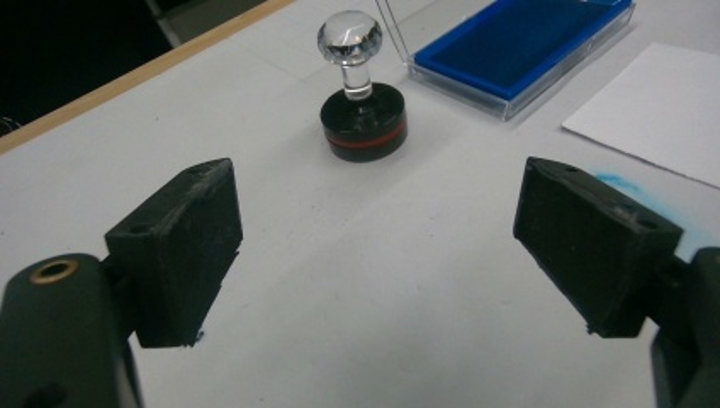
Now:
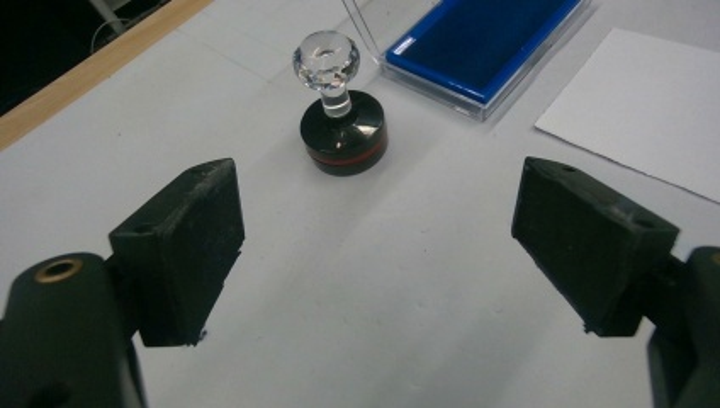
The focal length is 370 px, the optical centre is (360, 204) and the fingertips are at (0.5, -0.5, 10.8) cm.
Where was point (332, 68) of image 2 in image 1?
[353, 45]
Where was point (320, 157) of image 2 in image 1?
[336, 139]
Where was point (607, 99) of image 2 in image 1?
[642, 105]
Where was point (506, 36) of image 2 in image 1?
[537, 44]
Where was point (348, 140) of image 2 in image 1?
[366, 124]
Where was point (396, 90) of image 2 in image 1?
[422, 91]
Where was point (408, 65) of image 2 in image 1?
[435, 66]
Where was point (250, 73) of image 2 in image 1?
[285, 74]
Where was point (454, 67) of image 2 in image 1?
[481, 68]
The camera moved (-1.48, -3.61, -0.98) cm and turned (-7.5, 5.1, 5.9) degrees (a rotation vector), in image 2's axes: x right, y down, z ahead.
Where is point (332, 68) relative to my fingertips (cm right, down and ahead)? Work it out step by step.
In image 1: (353, 45)
Lens distortion: small
Corrected for the turn = (353, 45) rotated by (7.5, -5.1, -5.9) degrees = (298, -14)
Parallax in y = -14 - 68 = -82 px
Pixels from centre = -14 - 204 = -218 px
Depth = (focal length × move down - pixels from centre × move ahead) / parallax = (370 × (-3.61) - (-218) × (-0.98)) / (-82) = (-1335.7 - 213.64) / (-82) = -1549.34 / (-82) = 18.9 cm
Right of the camera = (x - centre x) × depth / focal length = (332 - 360) × 18.9 / 370 = -1.4 cm
Down from the camera = (y - centre y) × depth / focal length = (68 - 204) × 18.9 / 370 = -6.9 cm
From the fingertips = (right, down, depth) - fingertips = (-1.4, -6.9, 18.9) - (0.5, -0.5, 10.8) = (-1.9, -6.4, 8.1) cm
Is that point where the fingertips would close? no
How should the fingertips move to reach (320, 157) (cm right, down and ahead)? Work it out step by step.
In image 1: (336, 139)
Lens distortion: small
Corrected for the turn = (336, 139) rotated by (7.5, -5.1, -5.9) degrees = (292, 91)
Parallax in y = 91 - 157 = -66 px
Pixels from centre = 91 - 204 = -113 px
Depth = (focal length × move down - pixels from centre × move ahead) / parallax = (370 × (-3.61) - (-113) × (-0.98)) / (-66) = (-1335.7 - 110.74) / (-66) = -1446.44 / (-66) = 21.9 cm
Right of the camera = (x - centre x) × depth / focal length = (320 - 360) × 21.9 / 370 = -2.4 cm
Down from the camera = (y - centre y) × depth / focal length = (157 - 204) × 21.9 / 370 = -2.8 cm
From the fingertips = (right, down, depth) - fingertips = (-2.4, -2.8, 21.9) - (0.5, -0.5, 10.8) = (-2.9, -2.3, 11.1) cm
Is that point where the fingertips would close? no
